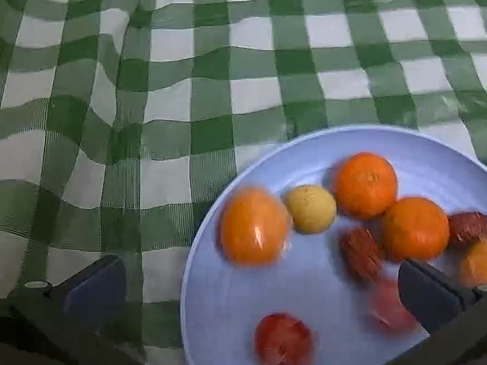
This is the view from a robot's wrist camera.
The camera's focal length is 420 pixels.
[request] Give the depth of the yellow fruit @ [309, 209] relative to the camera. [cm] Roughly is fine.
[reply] 22 centimetres.
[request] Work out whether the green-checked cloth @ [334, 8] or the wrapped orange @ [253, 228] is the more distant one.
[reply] The green-checked cloth.
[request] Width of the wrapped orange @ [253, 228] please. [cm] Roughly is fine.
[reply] 4 centimetres.
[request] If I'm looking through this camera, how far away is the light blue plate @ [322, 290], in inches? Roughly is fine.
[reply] 8 inches.
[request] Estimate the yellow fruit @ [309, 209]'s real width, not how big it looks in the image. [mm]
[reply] 25 millimetres.
